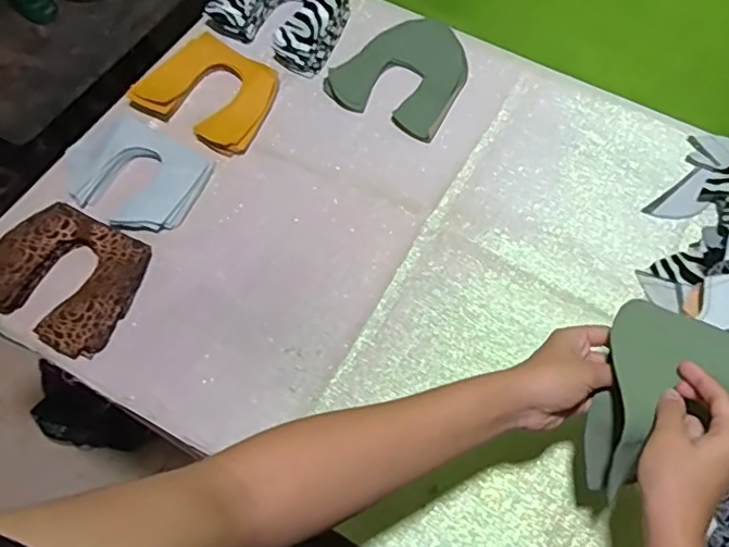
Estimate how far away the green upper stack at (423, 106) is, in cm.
78.3
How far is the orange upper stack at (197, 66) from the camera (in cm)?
75.6
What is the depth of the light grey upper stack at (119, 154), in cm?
70.8
